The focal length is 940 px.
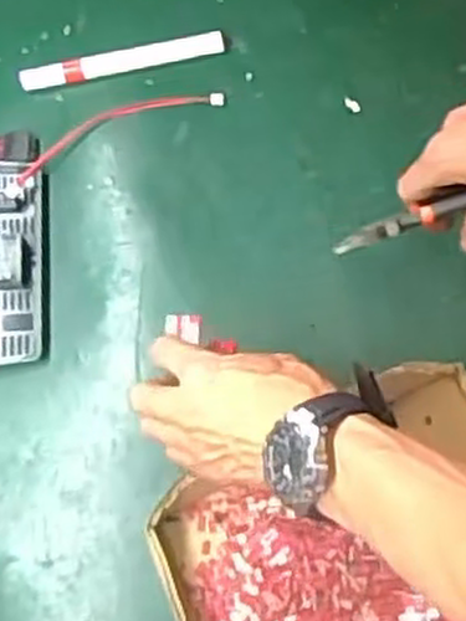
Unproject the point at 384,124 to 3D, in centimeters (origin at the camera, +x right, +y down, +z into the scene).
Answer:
(11.0, -13.6, 66.9)

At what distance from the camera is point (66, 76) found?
68.2 cm

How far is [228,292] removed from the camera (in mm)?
657

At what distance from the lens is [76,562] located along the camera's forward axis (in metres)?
0.64

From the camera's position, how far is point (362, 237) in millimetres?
553

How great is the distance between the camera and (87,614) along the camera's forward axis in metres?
0.63

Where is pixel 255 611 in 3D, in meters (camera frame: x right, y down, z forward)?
(0.015, 0.190, 0.618)

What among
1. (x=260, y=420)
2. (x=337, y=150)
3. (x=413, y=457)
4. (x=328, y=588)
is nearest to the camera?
(x=413, y=457)

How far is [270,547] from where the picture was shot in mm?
621

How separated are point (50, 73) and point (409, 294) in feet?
1.00

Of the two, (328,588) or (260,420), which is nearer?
(260,420)

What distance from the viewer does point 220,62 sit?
68.5cm

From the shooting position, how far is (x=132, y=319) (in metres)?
0.66

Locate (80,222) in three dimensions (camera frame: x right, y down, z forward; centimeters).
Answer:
(-10.8, -6.3, 67.5)

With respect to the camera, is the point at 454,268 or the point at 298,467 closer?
the point at 298,467

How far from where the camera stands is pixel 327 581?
609mm

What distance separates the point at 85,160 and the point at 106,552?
26.8cm

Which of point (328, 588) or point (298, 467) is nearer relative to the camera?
point (298, 467)

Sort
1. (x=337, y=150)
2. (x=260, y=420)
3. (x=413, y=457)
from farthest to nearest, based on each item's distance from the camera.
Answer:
(x=337, y=150) > (x=260, y=420) > (x=413, y=457)

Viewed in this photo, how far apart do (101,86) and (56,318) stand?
0.565 feet

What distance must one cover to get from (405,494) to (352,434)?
56mm

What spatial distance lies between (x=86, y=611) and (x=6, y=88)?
14.26 inches

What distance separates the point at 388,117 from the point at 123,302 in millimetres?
232
